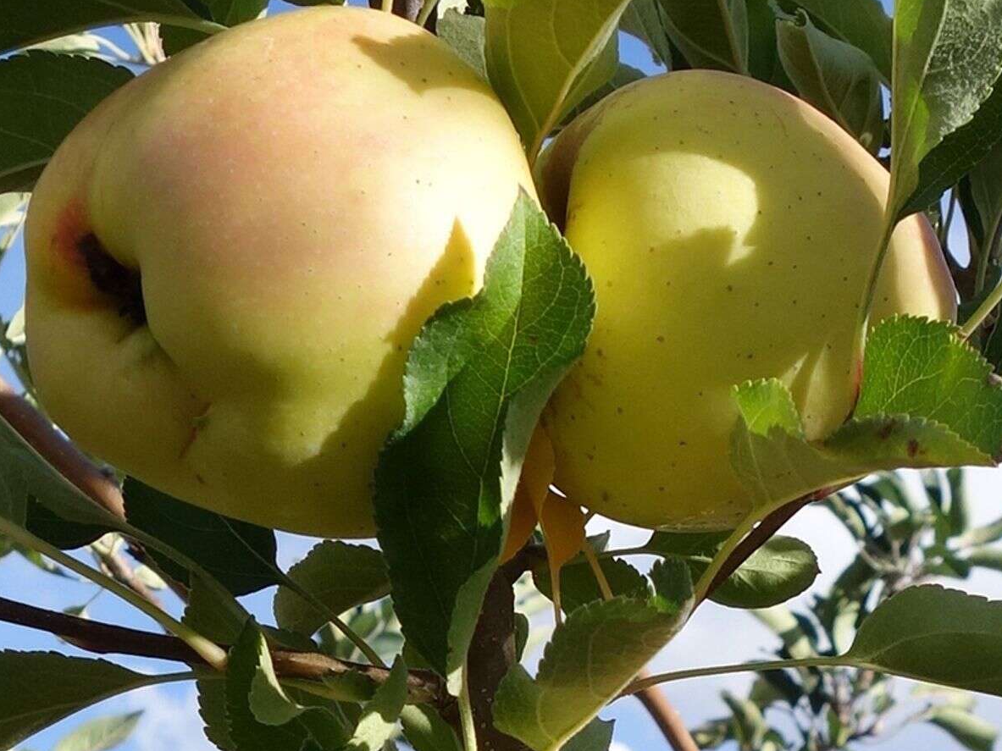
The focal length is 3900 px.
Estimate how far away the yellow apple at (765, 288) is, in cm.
61.0
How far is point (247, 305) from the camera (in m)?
0.599
